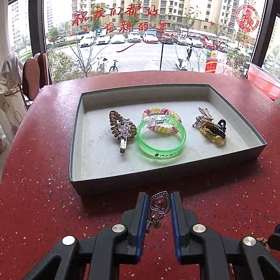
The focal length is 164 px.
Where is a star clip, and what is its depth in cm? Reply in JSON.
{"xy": [122, 128], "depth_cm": 24.0}
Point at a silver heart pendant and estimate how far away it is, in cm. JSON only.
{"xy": [158, 203], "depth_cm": 12.8}
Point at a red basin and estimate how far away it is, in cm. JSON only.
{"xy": [268, 81], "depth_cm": 87.0}
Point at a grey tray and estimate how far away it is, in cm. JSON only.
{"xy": [158, 177], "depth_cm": 19.1}
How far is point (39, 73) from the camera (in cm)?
62.6
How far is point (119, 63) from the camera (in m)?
1.020
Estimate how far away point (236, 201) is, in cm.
19.8
